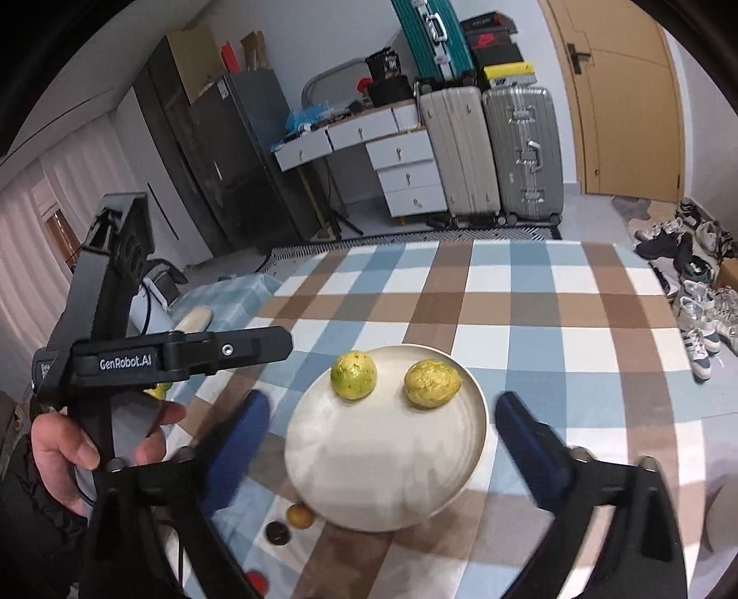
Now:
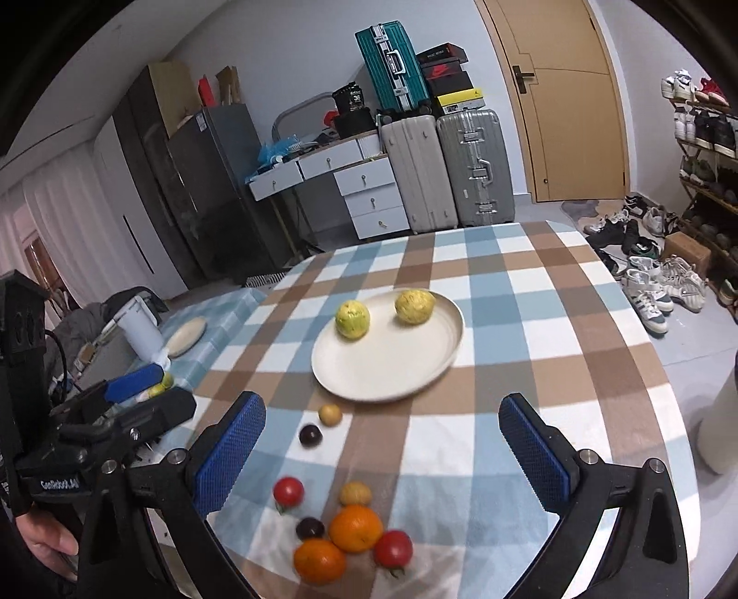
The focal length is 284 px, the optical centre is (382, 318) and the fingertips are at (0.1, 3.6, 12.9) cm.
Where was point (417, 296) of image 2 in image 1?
[432, 373]
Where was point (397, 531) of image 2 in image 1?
out of view
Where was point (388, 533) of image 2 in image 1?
out of view
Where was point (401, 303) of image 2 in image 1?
[412, 383]
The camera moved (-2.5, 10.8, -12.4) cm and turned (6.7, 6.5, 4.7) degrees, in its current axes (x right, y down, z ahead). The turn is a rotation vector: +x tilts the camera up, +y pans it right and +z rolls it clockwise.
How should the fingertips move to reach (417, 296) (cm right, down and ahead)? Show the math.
In image 1: (432, 373)
Lens distortion: small
Corrected for the turn = (432, 373) rotated by (-6.7, -6.5, -4.7) degrees = (406, 404)
Parallax in y = 404 - 296 = 108 px
Pixels from centre = 404 - 318 = 86 px
Depth = (focal length · move down - pixels from centre · move ahead) / parallax = (284 · 10.8 - 86 · (-12.4)) / 108 = (3067.2 - (-1066.4)) / 108 = 4133.6 / 108 = 38.3 cm
Right of the camera = (x - centre x) · depth / focal length = (417 - 382) · 38.3 / 284 = 4.7 cm
Down from the camera = (y - centre y) · depth / focal length = (296 - 318) · 38.3 / 284 = -3.0 cm
Offset = (right, down, depth) - fingertips = (4.7, -3.0, 38.3) - (0.1, 3.6, 12.9) = (4.6, -6.6, 25.4) cm
Is that point where the fingertips would close? no
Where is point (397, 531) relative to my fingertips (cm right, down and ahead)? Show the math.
In image 1: out of view, so can't triangulate
Depth by eye ≈ 18.3 cm
Right of the camera ≈ 1.3 cm
Down from the camera ≈ 17.5 cm
Offset = (right, down, depth) - fingertips = (1.3, 17.5, 18.3) - (0.1, 3.6, 12.9) = (1.2, 13.9, 5.4) cm
Is that point where the fingertips would close? no
